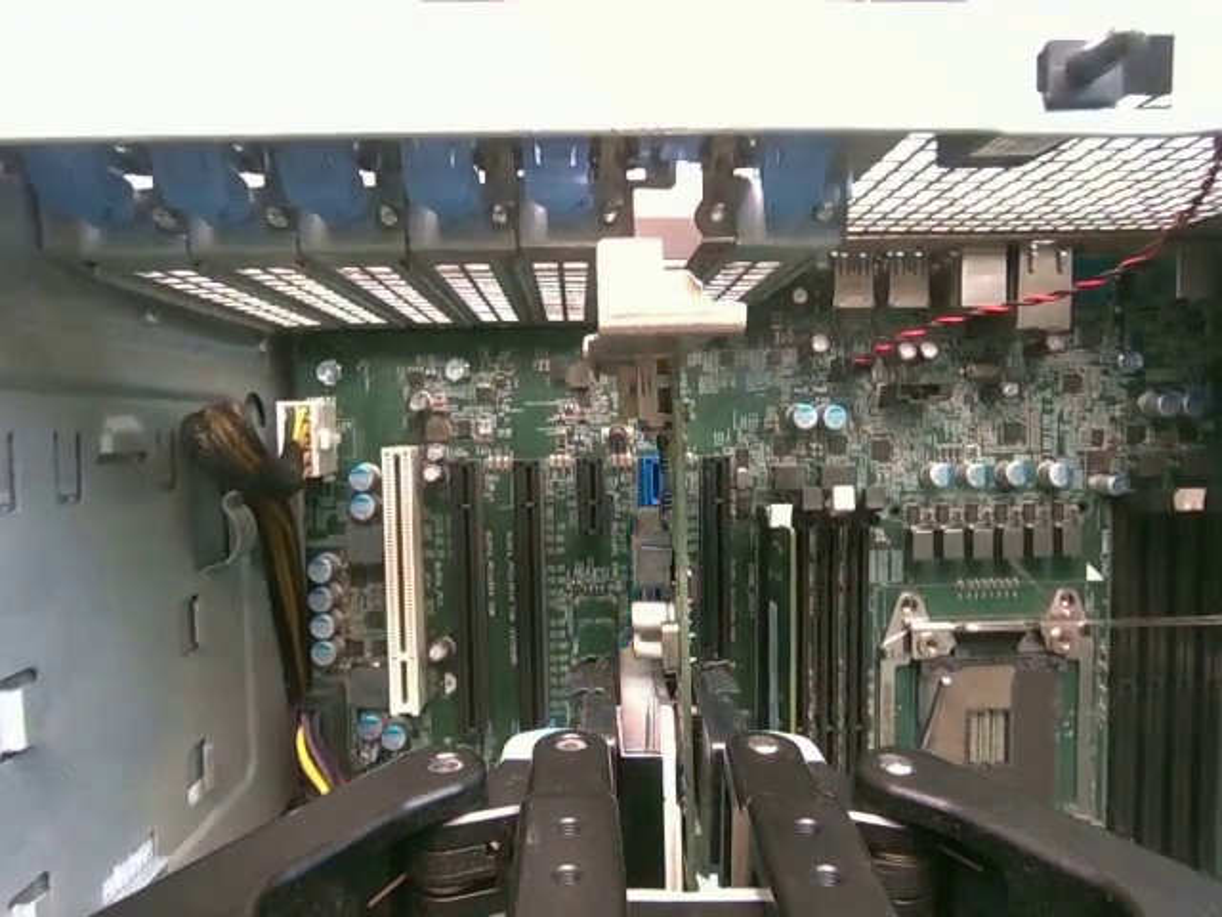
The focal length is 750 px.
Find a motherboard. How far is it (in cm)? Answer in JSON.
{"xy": [892, 501], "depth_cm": 25.5}
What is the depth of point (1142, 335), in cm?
25.6
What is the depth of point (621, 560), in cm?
25.2
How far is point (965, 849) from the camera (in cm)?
9.2
